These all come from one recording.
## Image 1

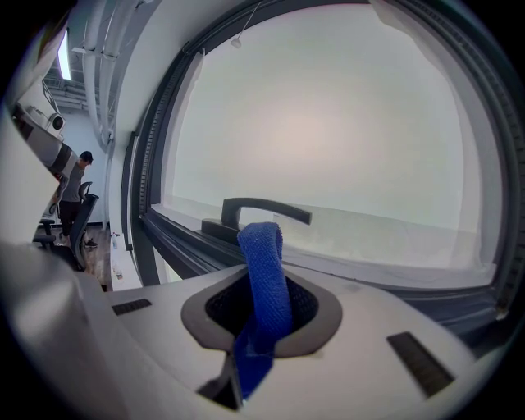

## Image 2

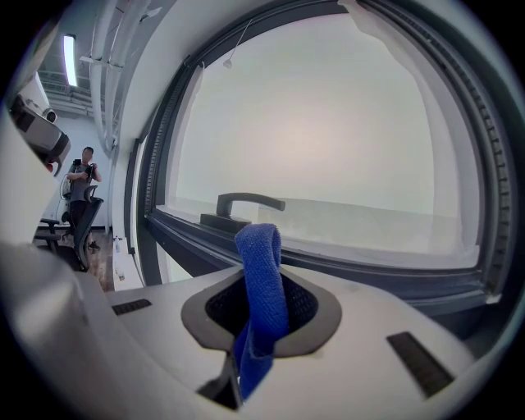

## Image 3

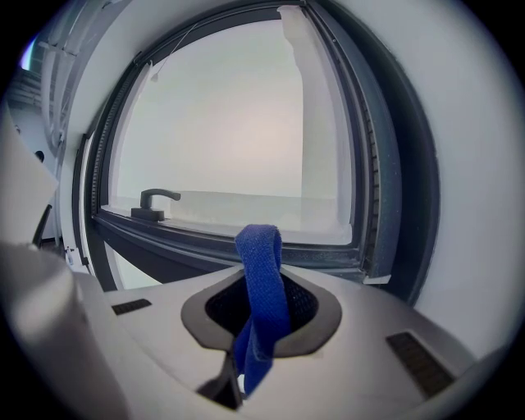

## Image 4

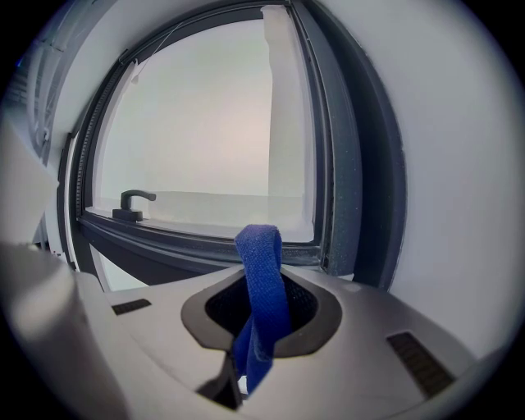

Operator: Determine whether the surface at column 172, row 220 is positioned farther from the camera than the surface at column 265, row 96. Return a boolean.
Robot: True
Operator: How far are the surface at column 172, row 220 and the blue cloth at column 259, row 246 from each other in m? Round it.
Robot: Roughly 0.21m in a straight line.
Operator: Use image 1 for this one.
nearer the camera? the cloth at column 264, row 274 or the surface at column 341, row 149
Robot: The cloth at column 264, row 274 is nearer.
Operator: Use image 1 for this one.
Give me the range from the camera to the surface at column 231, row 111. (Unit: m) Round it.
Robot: 0.21m or so.
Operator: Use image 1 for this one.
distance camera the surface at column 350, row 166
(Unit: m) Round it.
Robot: The surface at column 350, row 166 sits about 0.12m away.
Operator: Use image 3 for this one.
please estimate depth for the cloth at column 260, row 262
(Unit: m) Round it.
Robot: Around 0.08m.
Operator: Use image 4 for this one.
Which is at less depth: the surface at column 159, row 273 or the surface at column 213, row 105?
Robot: The surface at column 159, row 273 is closest.
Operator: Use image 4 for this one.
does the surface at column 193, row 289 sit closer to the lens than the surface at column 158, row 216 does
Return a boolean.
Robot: True
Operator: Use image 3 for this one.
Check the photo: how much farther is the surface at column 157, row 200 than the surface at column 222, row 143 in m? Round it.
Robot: Approximately 0.04m.
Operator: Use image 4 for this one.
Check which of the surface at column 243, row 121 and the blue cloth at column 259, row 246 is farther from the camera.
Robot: The farther one is the surface at column 243, row 121.
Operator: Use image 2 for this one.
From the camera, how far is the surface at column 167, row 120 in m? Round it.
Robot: Maybe 0.37m.
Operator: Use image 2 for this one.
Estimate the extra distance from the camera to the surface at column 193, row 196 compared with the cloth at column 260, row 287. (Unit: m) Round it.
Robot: 0.25m.
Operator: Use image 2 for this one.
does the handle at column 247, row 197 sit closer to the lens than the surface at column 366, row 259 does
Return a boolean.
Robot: False
